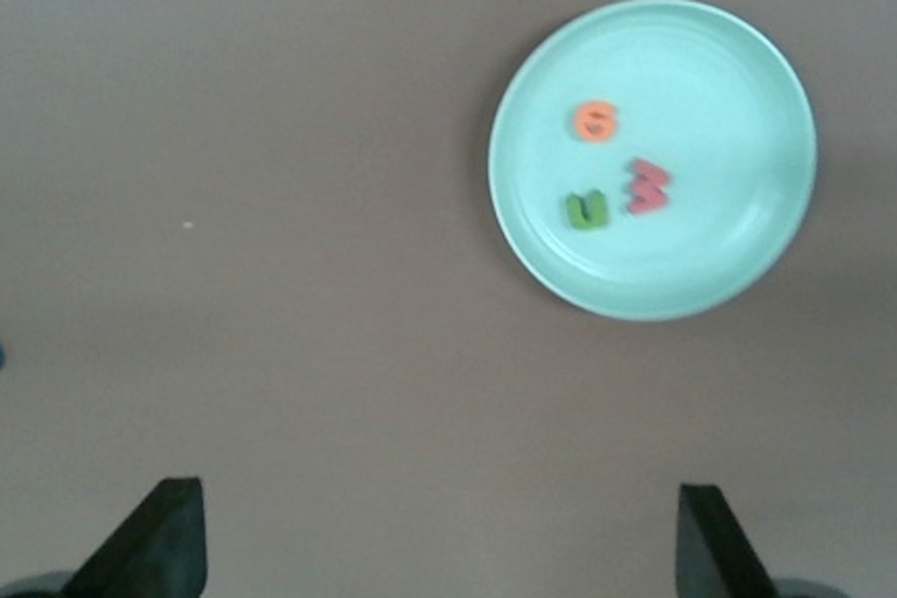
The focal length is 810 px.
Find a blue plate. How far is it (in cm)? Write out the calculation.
Pixel: (650, 162)
Edges: (488, 158), (814, 158)
Span in pixels = 814 - 488 = 326 px
Actual span ~ 19.9 cm
Depth = focal length * actual span / span in pixels = 810 * 19.9 / 326 = 49.4 cm
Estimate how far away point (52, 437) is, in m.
0.554
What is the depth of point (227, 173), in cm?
50.9
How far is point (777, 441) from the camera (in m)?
0.566
